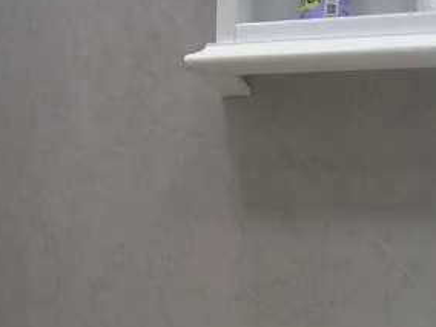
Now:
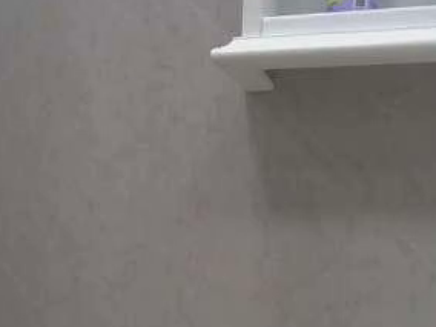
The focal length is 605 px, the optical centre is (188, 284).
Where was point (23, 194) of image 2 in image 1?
[7, 196]
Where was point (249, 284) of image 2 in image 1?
[227, 286]
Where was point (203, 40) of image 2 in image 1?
[181, 46]
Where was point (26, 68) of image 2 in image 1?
[10, 72]
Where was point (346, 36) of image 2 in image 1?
[315, 42]
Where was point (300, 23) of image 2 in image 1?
[271, 30]
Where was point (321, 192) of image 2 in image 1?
[297, 195]
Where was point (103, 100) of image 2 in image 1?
[85, 104]
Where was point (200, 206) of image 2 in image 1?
[179, 208]
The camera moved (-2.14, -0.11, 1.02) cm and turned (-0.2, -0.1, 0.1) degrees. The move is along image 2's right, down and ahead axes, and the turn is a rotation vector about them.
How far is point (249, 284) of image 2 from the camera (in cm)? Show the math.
In image 1: (227, 286)
Lens distortion: small
With the camera's turn undone = (227, 286) rotated by (0.2, 0.1, -0.1) degrees = (228, 284)
Shift in x = 228 - 249 = -21 px
Pixels from centre = 228 - 188 = 40 px
Depth = (focal length * move right - pixels from centre * move ahead) / shift = (605 * (-2.14) - 40 * 1.02) / (-21) = (-1294.7 - 40.8) / (-21) = -1335.5 / (-21) = 63.6 cm
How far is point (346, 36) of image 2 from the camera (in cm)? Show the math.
In image 1: (315, 42)
Lens distortion: small
With the camera's turn undone = (315, 42) rotated by (0.2, 0.1, -0.1) degrees = (316, 39)
Shift in x = 316 - 346 = -30 px
Pixels from centre = 316 - 188 = 128 px
Depth = (focal length * move right - pixels from centre * move ahead) / shift = (605 * (-2.14) - 128 * 1.02) / (-30) = (-1294.7 - 130.56) / (-30) = -1425.26 / (-30) = 47.5 cm
